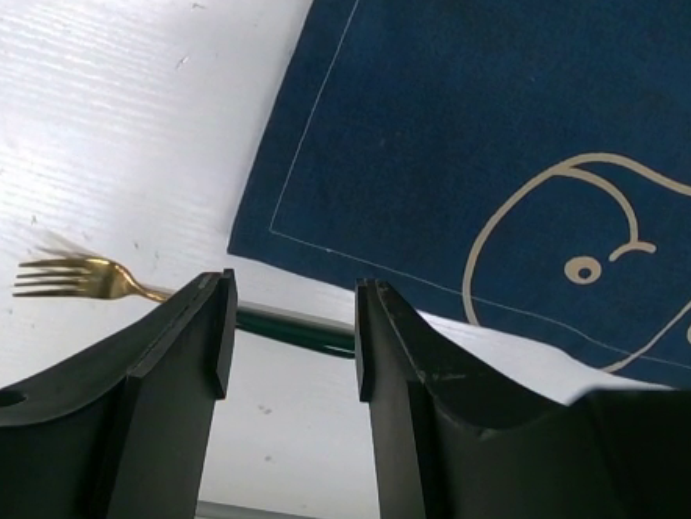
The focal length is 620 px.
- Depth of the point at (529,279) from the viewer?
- ~360 mm.
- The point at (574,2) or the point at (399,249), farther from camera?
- The point at (399,249).
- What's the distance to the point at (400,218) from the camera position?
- ~330 mm.
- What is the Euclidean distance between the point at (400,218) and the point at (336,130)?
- ~61 mm.
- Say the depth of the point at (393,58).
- ~289 mm.
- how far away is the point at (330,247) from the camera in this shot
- ~331 mm.
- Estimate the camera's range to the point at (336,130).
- ~302 mm.
